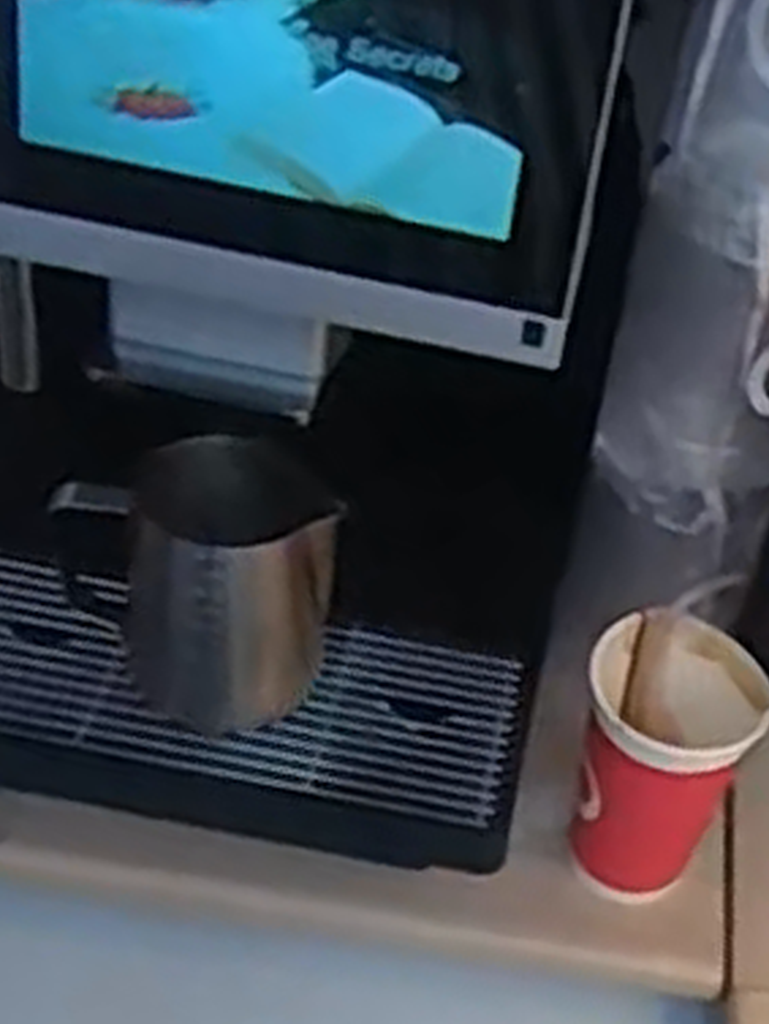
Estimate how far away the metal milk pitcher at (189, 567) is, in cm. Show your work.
Edge pixels: (209, 432), (207, 737)
True size ~ 14.1 cm
Apparent size = sqrt((209 - 207)**2 + (737 - 432)**2) = 305 px
Focal length ~ 1620 px
Distance from the camera = focal length * true size / apparent size = 1620 * 14.1 / 305 = 74.9 cm
